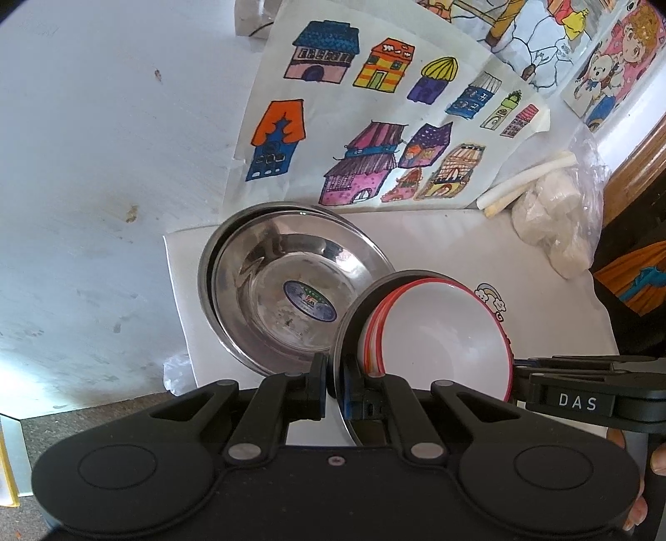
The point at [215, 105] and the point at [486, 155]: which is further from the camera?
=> The point at [486, 155].
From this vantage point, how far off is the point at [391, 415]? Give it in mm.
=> 78 mm.
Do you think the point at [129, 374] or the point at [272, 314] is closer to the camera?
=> The point at [272, 314].
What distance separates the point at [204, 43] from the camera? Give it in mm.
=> 126 mm.
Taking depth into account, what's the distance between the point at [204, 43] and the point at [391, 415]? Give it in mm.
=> 204 mm.
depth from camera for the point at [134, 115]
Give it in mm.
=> 145 mm.
